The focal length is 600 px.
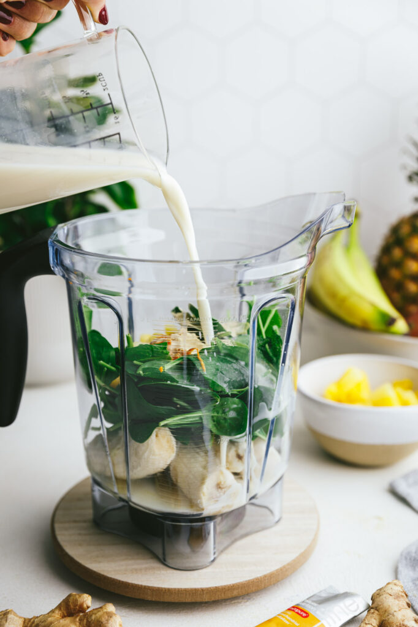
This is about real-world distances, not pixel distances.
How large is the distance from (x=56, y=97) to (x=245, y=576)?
1.43 ft

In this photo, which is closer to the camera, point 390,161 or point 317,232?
point 317,232

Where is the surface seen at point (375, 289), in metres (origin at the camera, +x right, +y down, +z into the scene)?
(0.28, -0.04, 1.02)

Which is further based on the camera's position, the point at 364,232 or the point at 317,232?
the point at 364,232

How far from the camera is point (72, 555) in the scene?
21.1 inches

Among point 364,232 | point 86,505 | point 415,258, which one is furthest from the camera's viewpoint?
point 364,232

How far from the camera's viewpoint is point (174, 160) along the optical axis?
1085 mm

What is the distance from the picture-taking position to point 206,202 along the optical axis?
1.12 metres

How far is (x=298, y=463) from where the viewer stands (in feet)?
2.45

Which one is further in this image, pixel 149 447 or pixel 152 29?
pixel 152 29

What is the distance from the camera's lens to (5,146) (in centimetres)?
50

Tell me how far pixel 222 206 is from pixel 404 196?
0.36 metres

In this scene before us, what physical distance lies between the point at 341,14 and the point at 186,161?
1.21ft

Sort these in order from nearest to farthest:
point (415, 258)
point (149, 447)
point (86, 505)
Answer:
point (149, 447) → point (86, 505) → point (415, 258)

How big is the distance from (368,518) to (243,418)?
24 centimetres

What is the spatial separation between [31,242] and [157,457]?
22 cm

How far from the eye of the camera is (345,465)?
75 cm

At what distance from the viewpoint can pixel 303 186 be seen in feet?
3.73

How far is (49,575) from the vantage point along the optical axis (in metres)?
0.55

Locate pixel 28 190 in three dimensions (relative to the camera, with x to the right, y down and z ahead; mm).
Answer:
(-154, -105, 513)

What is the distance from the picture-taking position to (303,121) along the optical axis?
110cm

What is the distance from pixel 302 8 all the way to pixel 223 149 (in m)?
0.27

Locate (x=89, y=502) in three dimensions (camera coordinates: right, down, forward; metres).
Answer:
(-0.12, 0.20, 0.62)
